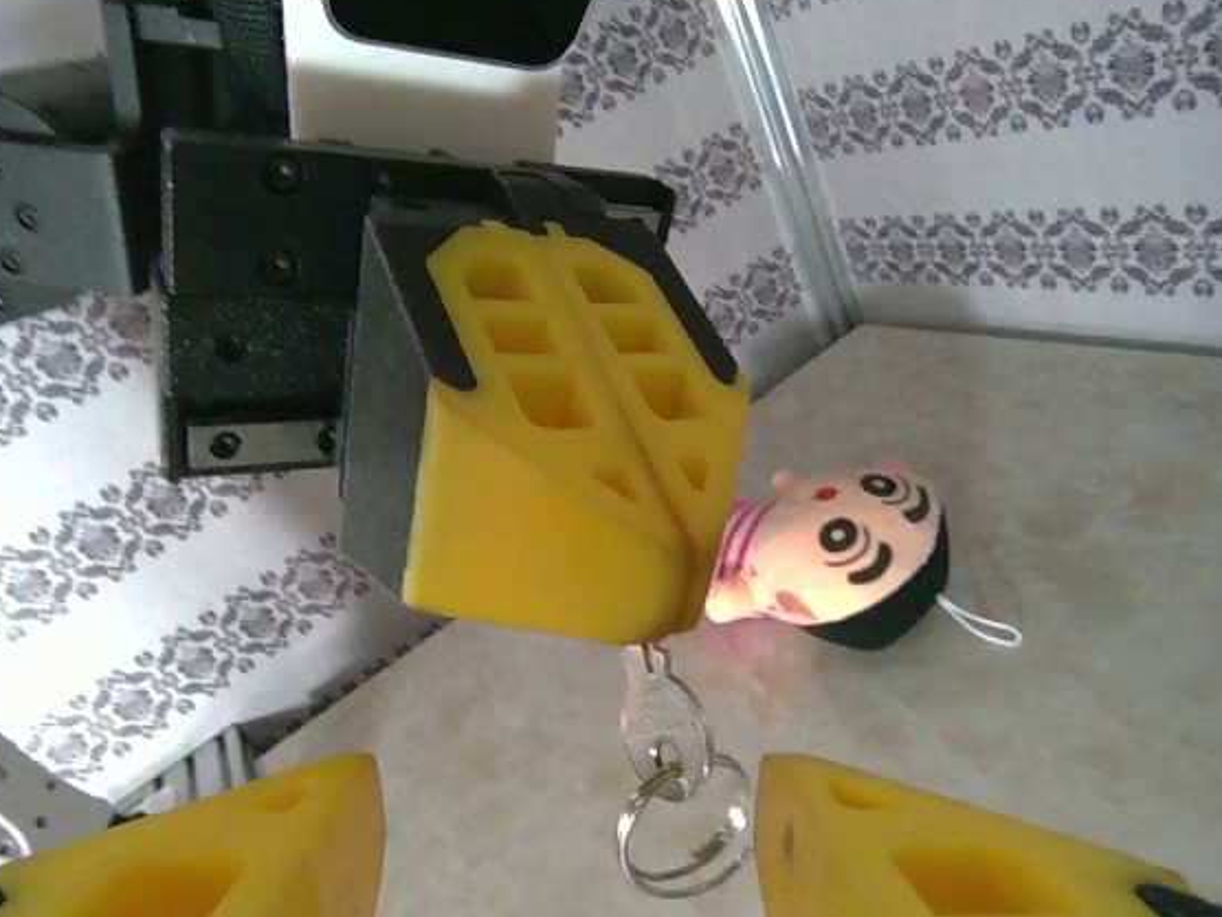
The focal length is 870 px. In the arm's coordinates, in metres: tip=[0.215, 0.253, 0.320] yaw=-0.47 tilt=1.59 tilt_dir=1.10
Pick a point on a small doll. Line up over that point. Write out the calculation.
Small doll: at (840, 561)
Where the gripper would land: below the image
Gap right in the image ~ 0.066 m
Gap up in the image ~ 0.340 m
Image right, in the arm's axes = (cos(yaw), sin(yaw)) = (cos(-0.47), sin(-0.47)) = (0.892, -0.453)
Image up, in the arm's axes = (-sin(yaw), cos(yaw)) = (0.453, 0.892)
Move = gap right * image right + gap up * image up = 0.066 * (0.892, -0.453) + 0.340 * (0.453, 0.892) = (0.213, 0.273) m
Target = tip + move = (0.215, 0.253) + (0.213, 0.273) = (0.428, 0.526) m
Distance to move = sqrt(0.213**2 + 0.273**2) = 0.346 m
Lined up before the move (within 0.02 m)? 0.346 >= 0.02, so no
